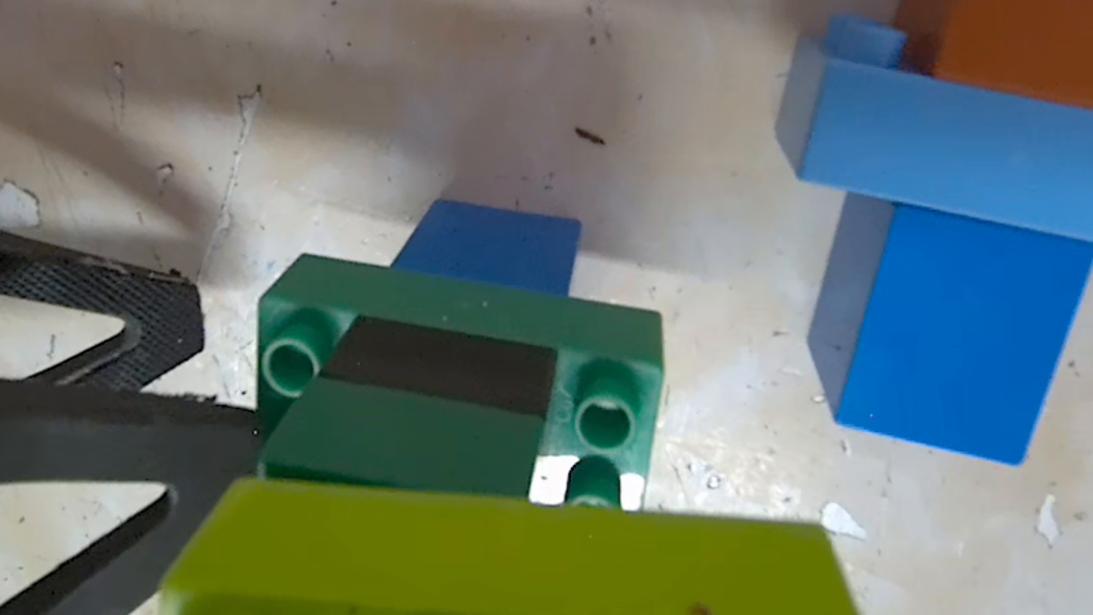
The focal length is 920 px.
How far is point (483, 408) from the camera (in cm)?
12.6
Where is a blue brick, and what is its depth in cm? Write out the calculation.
Location: (949, 300)
Opposite edges: (917, 441), (970, 218)
Span in pixels = √((970 − 917)² + (441 − 218)²) = 229 px
Actual span ≈ 3.7 cm
Distance from the camera = focal length × actual span / span in pixels = 920 × 3.7 / 229 = 14.9 cm
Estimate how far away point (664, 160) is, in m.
0.186
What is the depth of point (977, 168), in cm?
14.5
